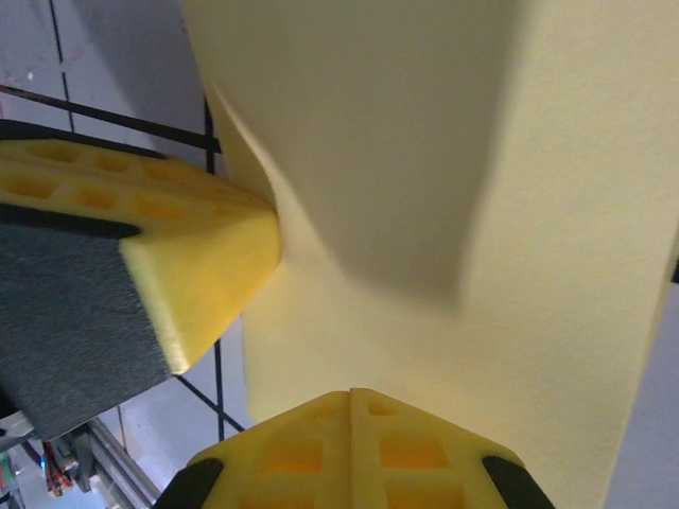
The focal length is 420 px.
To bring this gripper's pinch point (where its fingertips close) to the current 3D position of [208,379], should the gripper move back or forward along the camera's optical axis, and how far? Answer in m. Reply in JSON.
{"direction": "forward", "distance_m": 0.066}

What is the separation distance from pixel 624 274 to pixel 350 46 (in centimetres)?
6.3

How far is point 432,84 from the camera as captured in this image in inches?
2.89

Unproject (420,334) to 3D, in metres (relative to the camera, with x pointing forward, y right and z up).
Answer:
(0.090, 0.017, -0.016)

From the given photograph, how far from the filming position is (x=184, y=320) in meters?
0.085

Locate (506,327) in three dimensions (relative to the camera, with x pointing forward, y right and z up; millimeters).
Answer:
(77, 31, -13)

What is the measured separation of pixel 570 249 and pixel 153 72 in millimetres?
126

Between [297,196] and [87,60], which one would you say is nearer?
[297,196]

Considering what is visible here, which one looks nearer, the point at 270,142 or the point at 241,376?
the point at 270,142

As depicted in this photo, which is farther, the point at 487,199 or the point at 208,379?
the point at 208,379

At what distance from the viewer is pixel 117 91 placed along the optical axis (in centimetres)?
14.5

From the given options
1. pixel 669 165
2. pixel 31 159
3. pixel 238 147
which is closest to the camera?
pixel 669 165

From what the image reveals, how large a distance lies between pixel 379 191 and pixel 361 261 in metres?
0.017

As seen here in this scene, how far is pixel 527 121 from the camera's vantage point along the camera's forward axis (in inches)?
2.57

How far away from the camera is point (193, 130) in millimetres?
122

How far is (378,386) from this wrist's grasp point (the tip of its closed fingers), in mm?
12

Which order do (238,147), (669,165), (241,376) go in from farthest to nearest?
(241,376) > (238,147) > (669,165)

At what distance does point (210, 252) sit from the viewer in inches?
3.41

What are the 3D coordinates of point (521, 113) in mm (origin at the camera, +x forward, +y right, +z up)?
(66, 29, 23)

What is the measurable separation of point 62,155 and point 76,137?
0.034 feet

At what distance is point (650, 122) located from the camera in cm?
5.6

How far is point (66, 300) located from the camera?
0.247ft

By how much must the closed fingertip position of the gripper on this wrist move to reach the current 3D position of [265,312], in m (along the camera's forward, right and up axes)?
(0.030, -0.024, 0.019)

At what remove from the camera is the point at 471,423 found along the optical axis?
0.287 feet

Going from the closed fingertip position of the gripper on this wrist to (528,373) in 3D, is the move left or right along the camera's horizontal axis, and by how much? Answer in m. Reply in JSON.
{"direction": "right", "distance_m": 0.033}

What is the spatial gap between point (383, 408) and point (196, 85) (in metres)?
0.097

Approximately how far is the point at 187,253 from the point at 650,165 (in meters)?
0.077
